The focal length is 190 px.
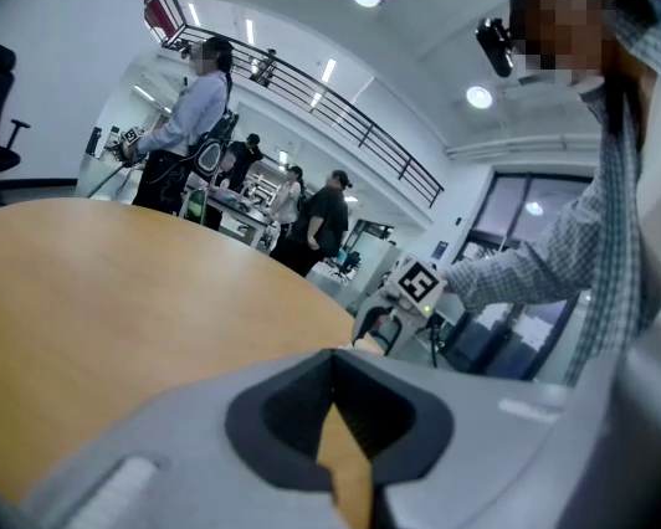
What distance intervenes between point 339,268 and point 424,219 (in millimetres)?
2326

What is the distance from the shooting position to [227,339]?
0.27 metres

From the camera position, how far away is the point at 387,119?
318.5 centimetres

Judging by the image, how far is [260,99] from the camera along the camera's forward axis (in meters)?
2.44

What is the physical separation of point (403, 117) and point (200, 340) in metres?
4.74

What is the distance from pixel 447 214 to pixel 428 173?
101.8 centimetres

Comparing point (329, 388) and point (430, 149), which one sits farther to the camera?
point (430, 149)

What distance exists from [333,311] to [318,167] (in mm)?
3958

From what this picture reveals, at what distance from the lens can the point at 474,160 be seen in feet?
10.87

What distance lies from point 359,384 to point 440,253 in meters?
4.01

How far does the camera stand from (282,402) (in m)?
0.06

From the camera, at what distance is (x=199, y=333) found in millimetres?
244

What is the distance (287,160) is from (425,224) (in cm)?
348.5

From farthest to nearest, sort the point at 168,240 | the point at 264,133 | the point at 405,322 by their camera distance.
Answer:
the point at 264,133 > the point at 168,240 > the point at 405,322

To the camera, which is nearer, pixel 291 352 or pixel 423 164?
pixel 291 352

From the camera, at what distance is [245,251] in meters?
0.68

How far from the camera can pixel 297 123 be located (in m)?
2.76

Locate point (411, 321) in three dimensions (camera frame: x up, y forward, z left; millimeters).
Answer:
(-100, 310, -143)

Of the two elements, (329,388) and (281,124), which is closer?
(329,388)

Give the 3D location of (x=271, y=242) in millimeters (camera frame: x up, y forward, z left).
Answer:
(256, 2136, 695)

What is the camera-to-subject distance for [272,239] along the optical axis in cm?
214.8

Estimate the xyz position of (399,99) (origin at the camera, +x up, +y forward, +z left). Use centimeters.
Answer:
(347.9, 305.0, -149.3)

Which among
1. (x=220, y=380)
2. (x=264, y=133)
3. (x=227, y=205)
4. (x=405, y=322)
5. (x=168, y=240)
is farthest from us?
(x=264, y=133)
